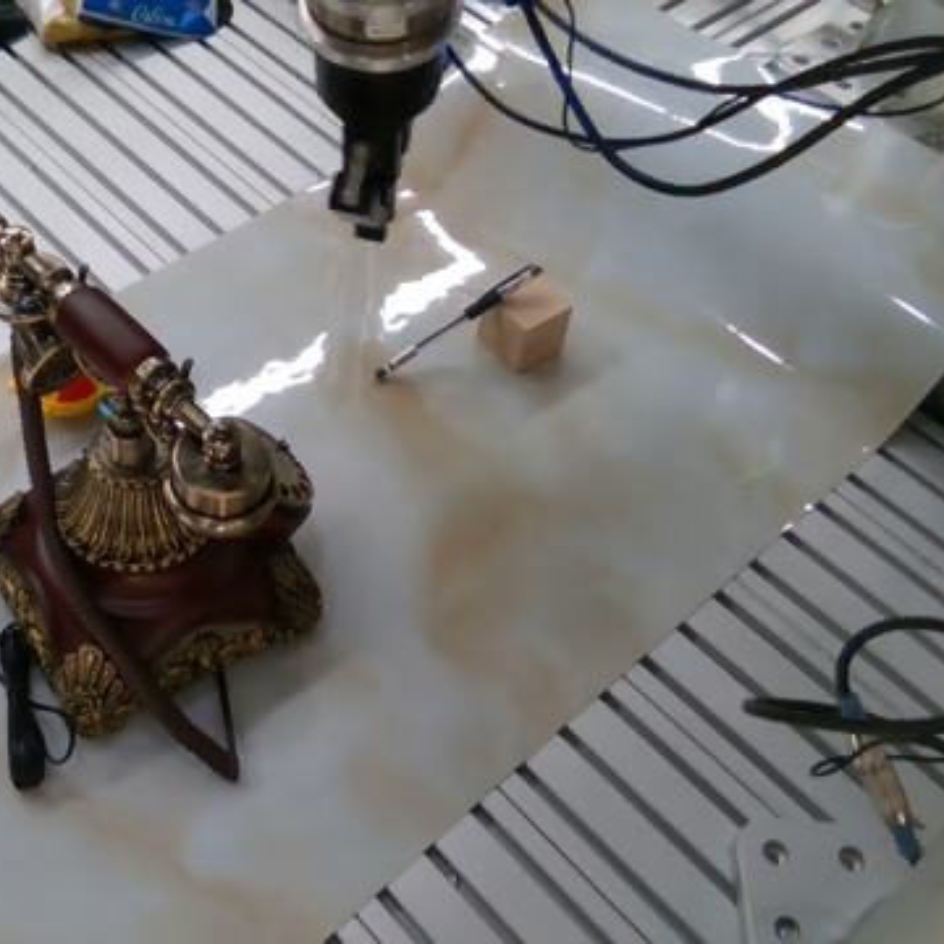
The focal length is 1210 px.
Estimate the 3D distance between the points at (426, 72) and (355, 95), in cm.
4.0
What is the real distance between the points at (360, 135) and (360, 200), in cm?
3.7
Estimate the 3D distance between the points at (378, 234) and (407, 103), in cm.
13.4
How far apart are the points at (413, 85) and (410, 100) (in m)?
0.011
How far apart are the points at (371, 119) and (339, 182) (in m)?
0.042
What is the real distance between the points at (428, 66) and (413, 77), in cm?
1.1
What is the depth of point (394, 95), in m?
0.668
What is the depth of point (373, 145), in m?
0.697
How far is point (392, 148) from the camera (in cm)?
72.1
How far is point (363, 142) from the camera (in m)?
0.700
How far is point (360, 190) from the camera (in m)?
0.702
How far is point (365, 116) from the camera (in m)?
0.682
